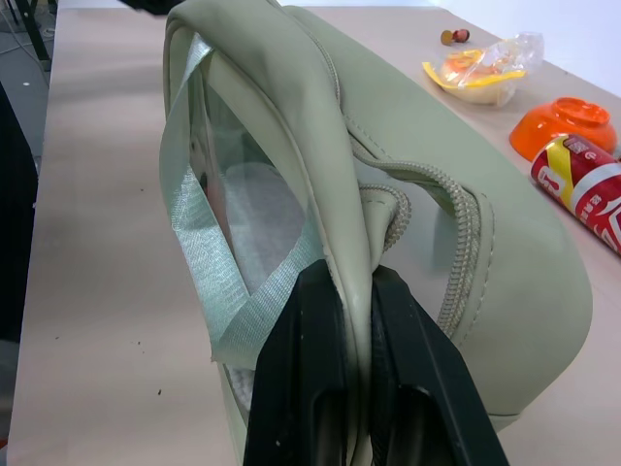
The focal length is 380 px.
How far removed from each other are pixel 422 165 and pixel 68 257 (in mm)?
263

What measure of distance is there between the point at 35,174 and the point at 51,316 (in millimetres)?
168

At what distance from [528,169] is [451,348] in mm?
409

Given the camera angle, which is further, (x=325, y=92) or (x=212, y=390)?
(x=212, y=390)

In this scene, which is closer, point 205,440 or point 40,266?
point 205,440

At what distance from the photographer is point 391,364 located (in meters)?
0.062

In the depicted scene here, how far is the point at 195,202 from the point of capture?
19.2 cm

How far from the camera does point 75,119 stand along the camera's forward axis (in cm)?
39.4

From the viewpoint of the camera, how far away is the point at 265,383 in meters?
0.061

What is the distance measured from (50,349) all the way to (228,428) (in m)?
0.114

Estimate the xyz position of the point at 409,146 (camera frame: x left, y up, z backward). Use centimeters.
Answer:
(-2.9, 2.4, -10.6)

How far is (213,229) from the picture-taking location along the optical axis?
185mm

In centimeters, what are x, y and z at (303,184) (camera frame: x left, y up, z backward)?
(0.1, 1.2, -9.5)

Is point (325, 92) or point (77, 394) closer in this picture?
point (325, 92)

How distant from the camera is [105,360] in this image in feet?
0.706

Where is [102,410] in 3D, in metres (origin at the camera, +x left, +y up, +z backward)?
(0.106, -0.091, -0.196)

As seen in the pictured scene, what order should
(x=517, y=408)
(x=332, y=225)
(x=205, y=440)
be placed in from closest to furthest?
(x=332, y=225)
(x=517, y=408)
(x=205, y=440)

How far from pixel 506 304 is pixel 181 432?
17.3 cm

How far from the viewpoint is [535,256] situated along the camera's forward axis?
0.090 m

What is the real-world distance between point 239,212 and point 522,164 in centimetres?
35.6

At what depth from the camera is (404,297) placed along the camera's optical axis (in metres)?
0.072

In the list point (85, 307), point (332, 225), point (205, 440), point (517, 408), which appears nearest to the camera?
point (332, 225)

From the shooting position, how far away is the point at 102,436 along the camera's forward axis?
0.616 feet
